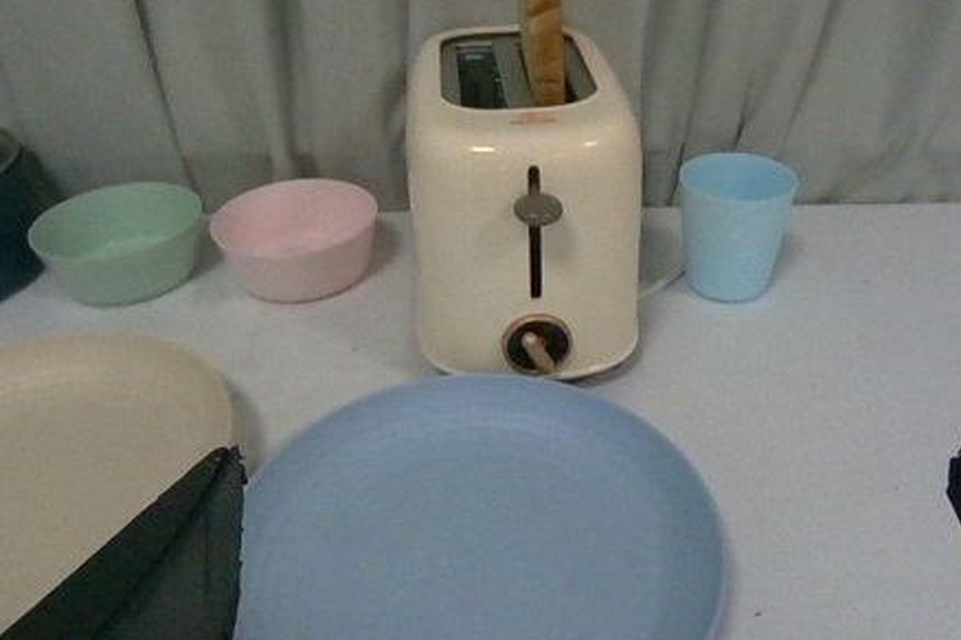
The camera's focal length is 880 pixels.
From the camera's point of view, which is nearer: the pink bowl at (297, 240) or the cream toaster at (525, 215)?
cream toaster

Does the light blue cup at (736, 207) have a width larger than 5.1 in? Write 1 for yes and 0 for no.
0

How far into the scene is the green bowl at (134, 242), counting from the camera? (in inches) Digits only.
27.1

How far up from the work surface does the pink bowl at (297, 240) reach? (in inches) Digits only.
1.8

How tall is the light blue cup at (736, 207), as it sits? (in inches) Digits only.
3.3

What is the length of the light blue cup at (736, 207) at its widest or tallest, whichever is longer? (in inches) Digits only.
4.1

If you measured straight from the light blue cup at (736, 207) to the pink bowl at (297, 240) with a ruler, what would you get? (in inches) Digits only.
13.0

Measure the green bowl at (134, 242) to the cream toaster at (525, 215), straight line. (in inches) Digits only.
15.3

